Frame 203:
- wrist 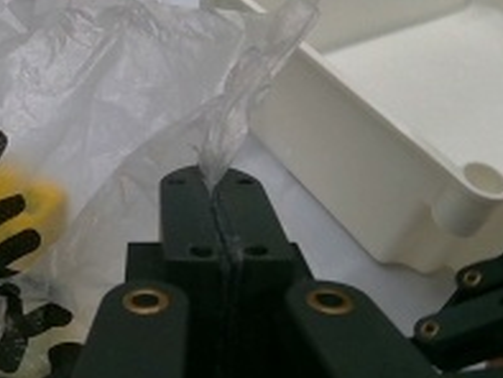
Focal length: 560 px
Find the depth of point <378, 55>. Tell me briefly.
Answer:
About 41.4 cm.
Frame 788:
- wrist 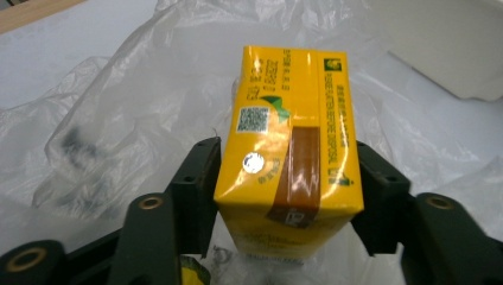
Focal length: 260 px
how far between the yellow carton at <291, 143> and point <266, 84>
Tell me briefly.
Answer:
Around 2.1 cm.
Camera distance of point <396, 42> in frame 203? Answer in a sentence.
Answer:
It's roughly 43.0 cm from the lens.
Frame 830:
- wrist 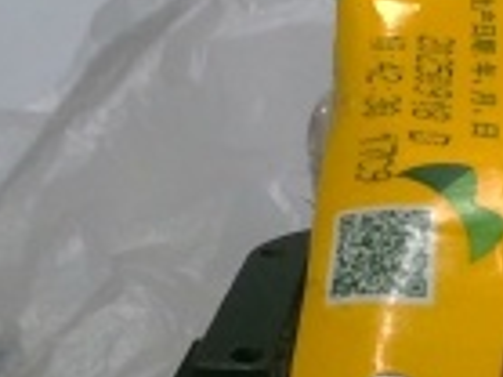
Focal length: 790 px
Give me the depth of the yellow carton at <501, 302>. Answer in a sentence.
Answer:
The camera is 7.3 cm from the yellow carton at <501, 302>.
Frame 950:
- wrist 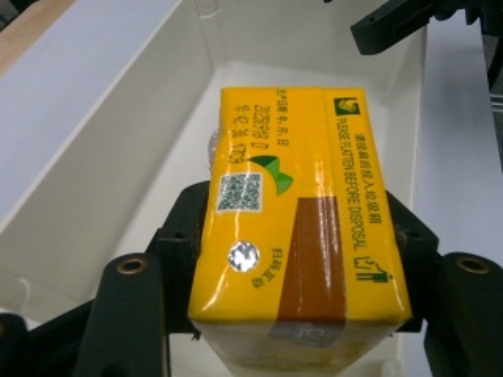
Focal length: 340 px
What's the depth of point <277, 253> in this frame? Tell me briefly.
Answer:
Depth: 7.3 cm.
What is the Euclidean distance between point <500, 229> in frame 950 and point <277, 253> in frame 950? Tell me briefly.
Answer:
About 22.8 cm, straight-line.
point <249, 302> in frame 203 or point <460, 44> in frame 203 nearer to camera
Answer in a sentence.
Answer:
Point <249, 302> in frame 203 is closest.
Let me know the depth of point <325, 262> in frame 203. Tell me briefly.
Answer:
Roughly 27.9 cm from the viewpoint.
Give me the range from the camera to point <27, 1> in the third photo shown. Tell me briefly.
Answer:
Somewhere near 34.9 cm.
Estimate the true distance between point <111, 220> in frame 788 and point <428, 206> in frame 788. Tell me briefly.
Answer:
approx 17.6 cm
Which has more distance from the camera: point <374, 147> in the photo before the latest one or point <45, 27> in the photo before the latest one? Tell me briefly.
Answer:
point <45, 27> in the photo before the latest one
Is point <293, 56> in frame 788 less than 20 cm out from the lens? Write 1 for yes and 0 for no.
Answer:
1
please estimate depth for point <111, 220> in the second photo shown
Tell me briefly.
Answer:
Roughly 16.8 cm from the viewpoint.
